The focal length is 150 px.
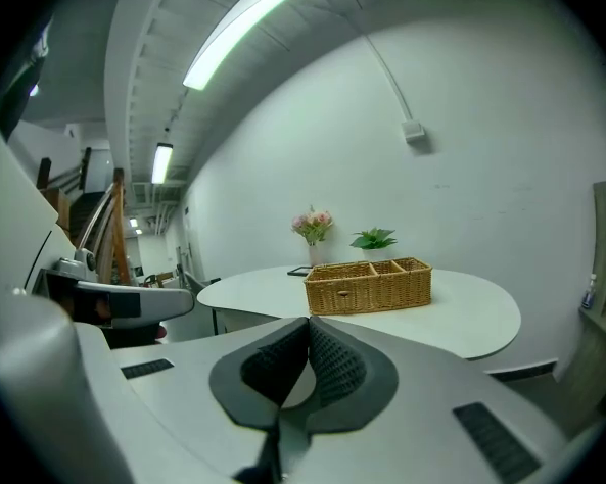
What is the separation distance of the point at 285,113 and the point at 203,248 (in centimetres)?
230.2

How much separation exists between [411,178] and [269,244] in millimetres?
1054

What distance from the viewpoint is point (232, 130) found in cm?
145.7

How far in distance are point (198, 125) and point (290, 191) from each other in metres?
2.068

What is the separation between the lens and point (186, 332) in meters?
1.679

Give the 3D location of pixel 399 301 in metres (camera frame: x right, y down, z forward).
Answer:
(0.232, 0.146, 0.325)

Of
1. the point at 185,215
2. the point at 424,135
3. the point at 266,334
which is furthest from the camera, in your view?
the point at 185,215

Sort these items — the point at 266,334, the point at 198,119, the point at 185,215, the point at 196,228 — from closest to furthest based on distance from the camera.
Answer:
the point at 266,334 → the point at 198,119 → the point at 196,228 → the point at 185,215

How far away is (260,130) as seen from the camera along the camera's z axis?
116.6cm

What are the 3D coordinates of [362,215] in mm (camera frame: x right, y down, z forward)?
(308, -136, 766)

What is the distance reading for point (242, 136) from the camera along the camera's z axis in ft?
4.384

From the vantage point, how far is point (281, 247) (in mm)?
1155

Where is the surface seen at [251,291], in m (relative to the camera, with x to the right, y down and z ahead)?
(-0.223, 0.216, 0.642)

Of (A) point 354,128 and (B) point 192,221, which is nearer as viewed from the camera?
(A) point 354,128

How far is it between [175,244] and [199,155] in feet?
10.608

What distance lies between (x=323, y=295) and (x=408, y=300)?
21.2 cm

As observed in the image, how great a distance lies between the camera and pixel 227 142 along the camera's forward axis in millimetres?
1538

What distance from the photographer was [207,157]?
1.930 metres

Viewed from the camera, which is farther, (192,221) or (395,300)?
(192,221)

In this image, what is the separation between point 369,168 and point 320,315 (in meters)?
0.717

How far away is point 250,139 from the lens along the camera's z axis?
1254 millimetres

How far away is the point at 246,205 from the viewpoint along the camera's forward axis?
4.511 feet

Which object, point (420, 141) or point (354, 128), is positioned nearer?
point (420, 141)
